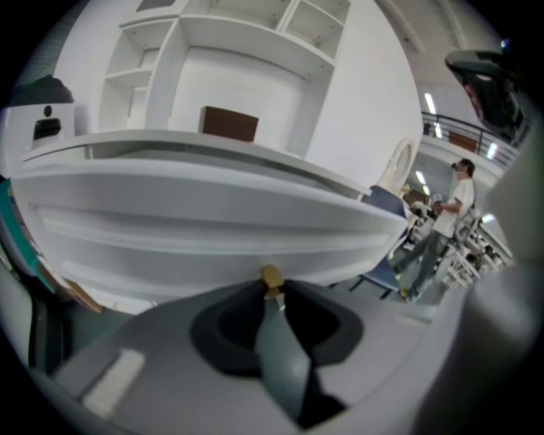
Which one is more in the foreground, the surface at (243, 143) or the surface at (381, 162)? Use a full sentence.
Between the surface at (243, 143) and the surface at (381, 162), the one closer to the camera is the surface at (243, 143).
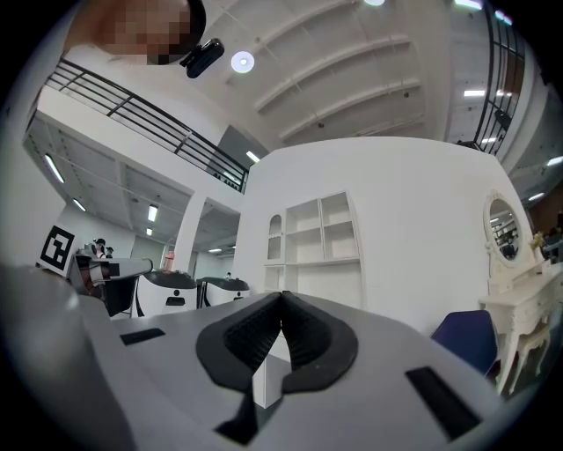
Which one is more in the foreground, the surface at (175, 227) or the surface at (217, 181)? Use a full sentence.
Between the surface at (175, 227) and the surface at (217, 181), the one closer to the camera is the surface at (217, 181).
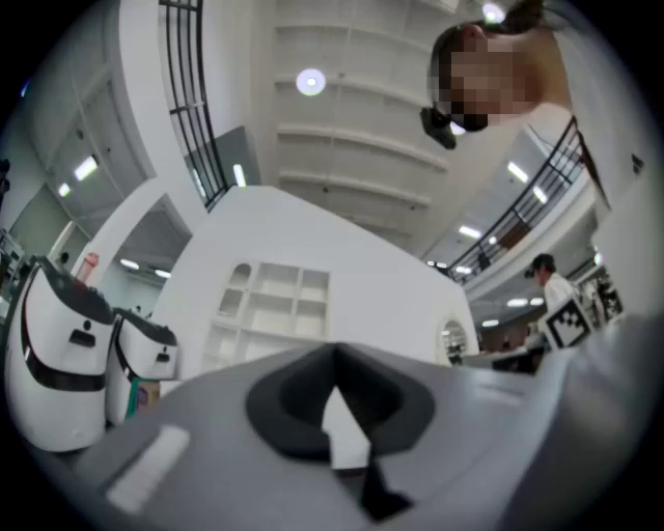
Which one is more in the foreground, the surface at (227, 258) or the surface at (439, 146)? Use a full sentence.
Between the surface at (227, 258) and the surface at (439, 146), the one closer to the camera is the surface at (227, 258).
